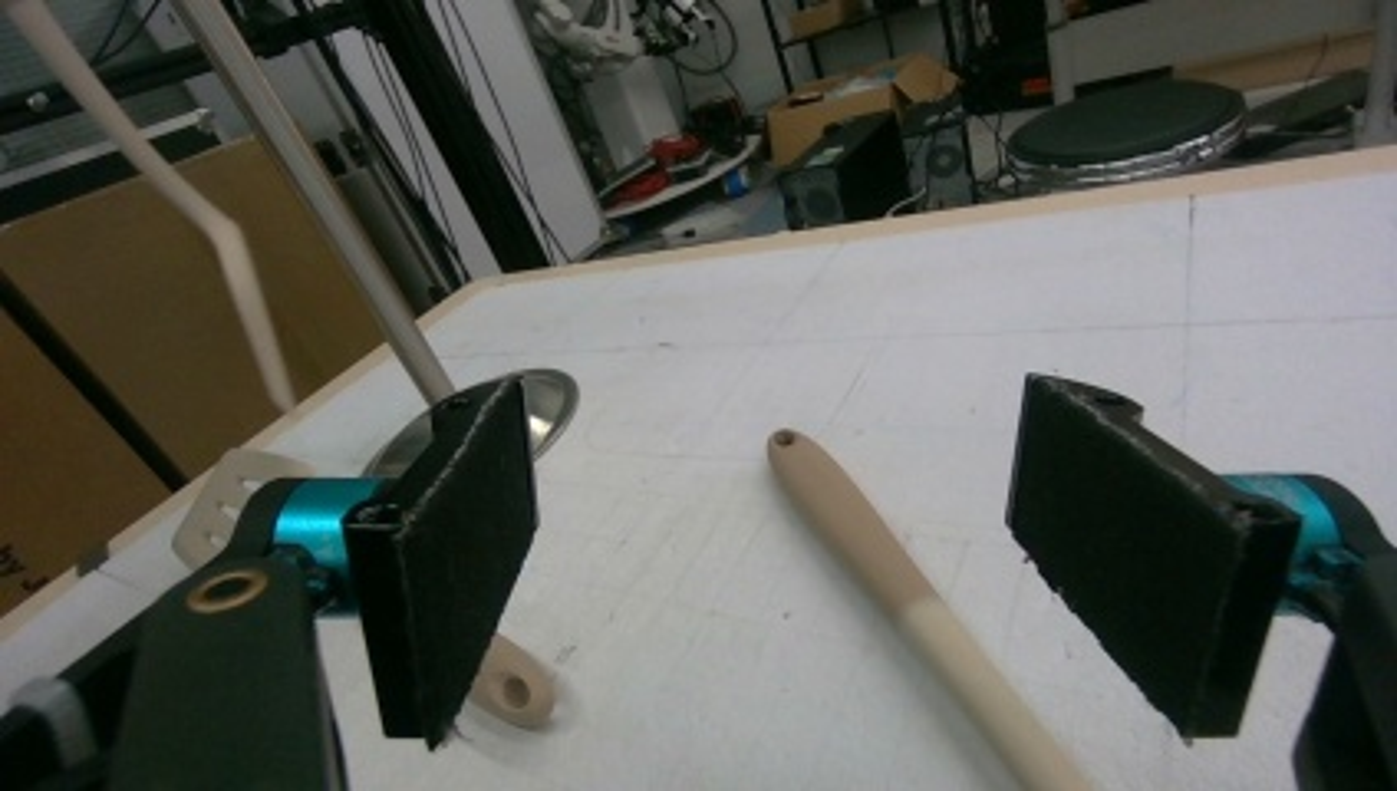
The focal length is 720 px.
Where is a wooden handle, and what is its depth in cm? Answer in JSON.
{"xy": [831, 502], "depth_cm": 25.3}
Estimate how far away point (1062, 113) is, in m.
1.190
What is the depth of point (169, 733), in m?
0.047
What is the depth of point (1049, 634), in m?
0.202
